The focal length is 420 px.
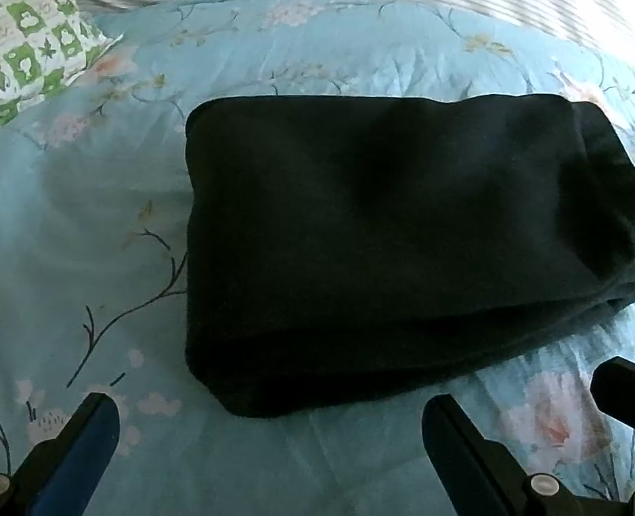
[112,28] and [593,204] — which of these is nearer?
[593,204]

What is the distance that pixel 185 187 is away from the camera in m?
0.274

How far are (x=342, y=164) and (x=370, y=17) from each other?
0.393 meters

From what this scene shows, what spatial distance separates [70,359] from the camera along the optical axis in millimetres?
176

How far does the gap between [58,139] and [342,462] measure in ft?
1.132

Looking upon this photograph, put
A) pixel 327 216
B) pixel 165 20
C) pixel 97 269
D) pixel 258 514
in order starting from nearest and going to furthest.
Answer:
1. pixel 258 514
2. pixel 327 216
3. pixel 97 269
4. pixel 165 20

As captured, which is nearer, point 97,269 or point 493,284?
point 493,284

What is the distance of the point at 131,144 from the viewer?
30.8 cm

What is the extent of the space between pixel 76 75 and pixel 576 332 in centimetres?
56.2

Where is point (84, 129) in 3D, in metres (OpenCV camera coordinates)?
(-0.206, -0.120, 0.322)

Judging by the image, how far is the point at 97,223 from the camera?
0.804 feet

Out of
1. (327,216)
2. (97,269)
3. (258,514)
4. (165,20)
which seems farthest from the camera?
(165,20)

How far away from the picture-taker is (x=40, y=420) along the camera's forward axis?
0.497 ft

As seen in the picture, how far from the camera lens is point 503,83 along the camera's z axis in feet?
1.380

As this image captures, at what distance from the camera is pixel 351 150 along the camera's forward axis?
19.5 centimetres

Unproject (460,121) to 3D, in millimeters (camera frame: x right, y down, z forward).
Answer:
(76, -72, 203)

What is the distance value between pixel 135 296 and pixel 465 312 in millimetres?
164

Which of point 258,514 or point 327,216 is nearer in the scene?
point 258,514

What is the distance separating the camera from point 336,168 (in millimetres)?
189

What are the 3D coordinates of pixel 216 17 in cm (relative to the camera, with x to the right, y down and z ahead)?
(-12.8, -33.5, 49.7)

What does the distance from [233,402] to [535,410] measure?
0.462ft

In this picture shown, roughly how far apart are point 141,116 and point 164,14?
298 mm

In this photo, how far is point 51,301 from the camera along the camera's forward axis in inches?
7.81
